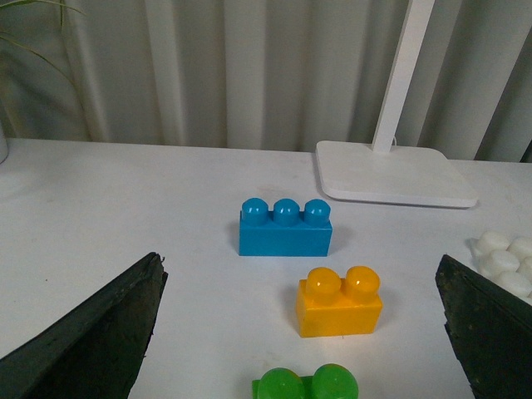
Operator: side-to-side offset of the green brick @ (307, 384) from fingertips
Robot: right 1.5 cm
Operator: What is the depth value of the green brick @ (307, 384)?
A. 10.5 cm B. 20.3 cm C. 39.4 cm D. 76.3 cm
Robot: B.
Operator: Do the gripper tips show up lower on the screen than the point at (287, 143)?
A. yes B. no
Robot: A.
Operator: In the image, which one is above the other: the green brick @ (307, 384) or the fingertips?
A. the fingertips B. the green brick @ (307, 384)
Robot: A.
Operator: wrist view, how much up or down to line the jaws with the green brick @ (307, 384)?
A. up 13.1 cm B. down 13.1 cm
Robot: B.
